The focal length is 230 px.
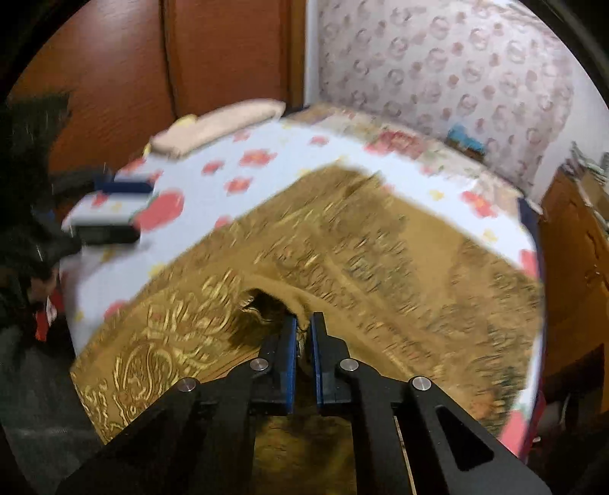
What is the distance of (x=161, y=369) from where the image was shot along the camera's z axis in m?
0.13

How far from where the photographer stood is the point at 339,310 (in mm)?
166

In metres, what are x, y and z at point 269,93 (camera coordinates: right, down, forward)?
(-0.202, -0.907, 1.065)

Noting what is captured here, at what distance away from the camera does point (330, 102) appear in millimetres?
1831

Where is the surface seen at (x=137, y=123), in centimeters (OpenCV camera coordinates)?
(-64.4, -51.4, 62.0)

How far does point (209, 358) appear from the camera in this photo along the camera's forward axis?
0.14m

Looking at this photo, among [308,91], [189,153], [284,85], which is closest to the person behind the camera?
[189,153]

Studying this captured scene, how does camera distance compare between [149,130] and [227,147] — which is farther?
[149,130]

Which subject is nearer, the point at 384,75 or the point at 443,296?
the point at 443,296

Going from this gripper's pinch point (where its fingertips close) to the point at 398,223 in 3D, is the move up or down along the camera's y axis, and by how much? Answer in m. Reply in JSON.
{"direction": "up", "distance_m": 0.073}

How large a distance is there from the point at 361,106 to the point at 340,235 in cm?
201.2

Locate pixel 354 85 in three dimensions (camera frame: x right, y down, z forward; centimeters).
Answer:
(40.8, -146.7, 158.7)

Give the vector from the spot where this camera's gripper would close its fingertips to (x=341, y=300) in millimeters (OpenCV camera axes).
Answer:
(25, -5, 46)

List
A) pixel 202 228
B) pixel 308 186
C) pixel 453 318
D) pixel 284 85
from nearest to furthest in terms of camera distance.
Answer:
pixel 453 318 → pixel 202 228 → pixel 308 186 → pixel 284 85

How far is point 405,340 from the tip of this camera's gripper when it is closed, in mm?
80

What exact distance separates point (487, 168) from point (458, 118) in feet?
1.46

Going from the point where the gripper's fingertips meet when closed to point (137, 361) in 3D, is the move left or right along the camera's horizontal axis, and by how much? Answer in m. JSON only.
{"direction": "left", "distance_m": 0.121}

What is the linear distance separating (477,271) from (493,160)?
1.83 m

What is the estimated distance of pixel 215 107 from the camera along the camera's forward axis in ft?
2.82

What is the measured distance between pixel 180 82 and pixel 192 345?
1.00 m

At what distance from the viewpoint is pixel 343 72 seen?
154.4 cm

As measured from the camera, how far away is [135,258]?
0.667ft

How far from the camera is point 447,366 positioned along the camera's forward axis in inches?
5.46

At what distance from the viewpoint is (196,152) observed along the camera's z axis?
1.140 ft

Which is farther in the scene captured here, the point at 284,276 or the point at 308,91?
the point at 308,91

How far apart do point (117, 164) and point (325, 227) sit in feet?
2.97
